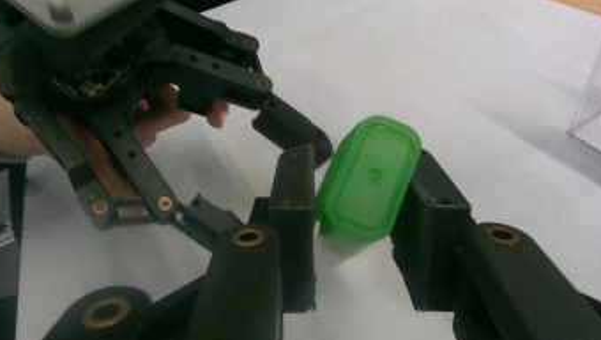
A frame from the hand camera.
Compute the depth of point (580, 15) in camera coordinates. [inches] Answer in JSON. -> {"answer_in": 13.2}
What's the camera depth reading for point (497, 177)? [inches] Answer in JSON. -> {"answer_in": 9.1}
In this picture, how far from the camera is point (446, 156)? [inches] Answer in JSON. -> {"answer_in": 9.8}
